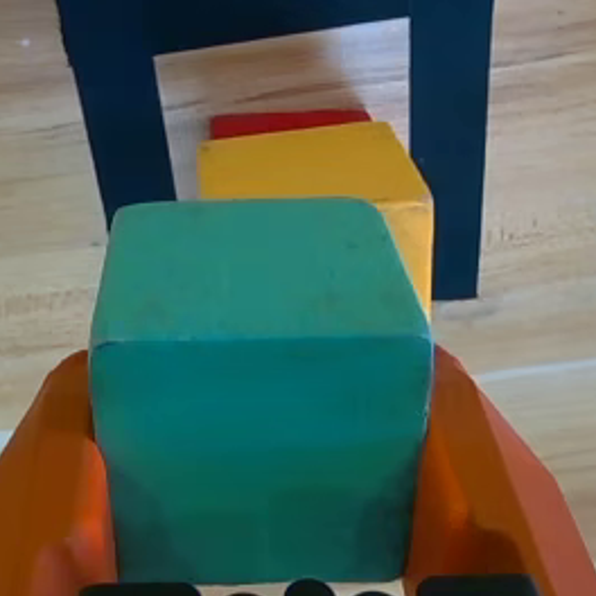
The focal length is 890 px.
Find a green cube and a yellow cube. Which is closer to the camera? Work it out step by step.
Green cube: at (258, 330), depth ≈ 10.8 cm
Yellow cube: at (335, 161), depth ≈ 16.9 cm
Depths: 10.8 < 16.9
Answer: green cube
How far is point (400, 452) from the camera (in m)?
0.12
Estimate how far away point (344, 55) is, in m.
0.22
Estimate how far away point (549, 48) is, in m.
0.22
